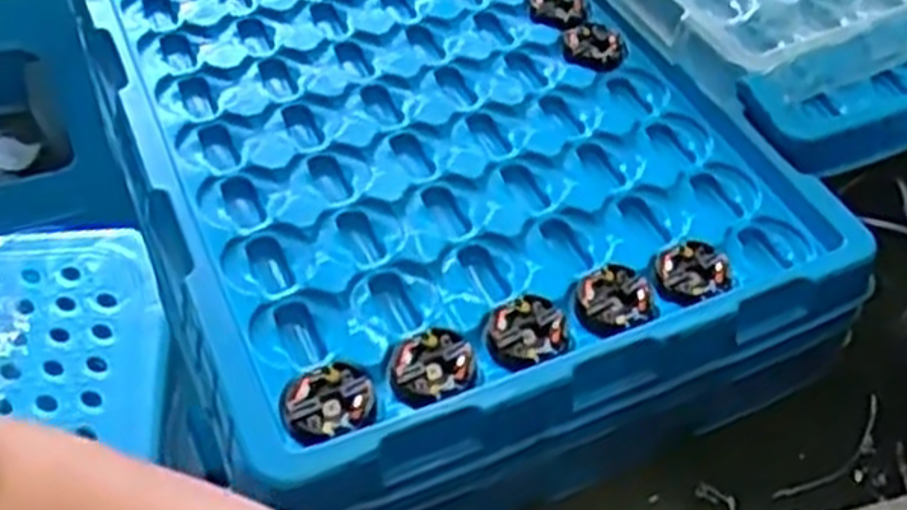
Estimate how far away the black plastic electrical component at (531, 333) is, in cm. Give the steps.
Endpoints: (484, 336), (568, 336)
True size ≈ 3.3 cm
Size in pixels = 568 - 484 = 84 px
Focal length ≈ 1050 px
Distance from the camera = focal length * true size / size in pixels = 1050 * 3.3 / 84 = 41.2 cm
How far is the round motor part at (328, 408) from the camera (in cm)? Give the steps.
Endpoints: (282, 418), (374, 386)
True size ≈ 3.5 cm
Size in pixels = sqrt((374 - 282)^2 + (418 - 386)^2) = 97 px
Distance from the camera = focal length * true size / size in pixels = 1050 * 3.5 / 97 = 37.9 cm
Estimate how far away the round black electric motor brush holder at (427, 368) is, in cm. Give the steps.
Endpoints: (389, 382), (473, 352)
True size ≈ 3.3 cm
Size in pixels = sqrt((473 - 389)^2 + (382 - 352)^2) = 89 px
Distance from the camera = focal length * true size / size in pixels = 1050 * 3.3 / 89 = 38.9 cm
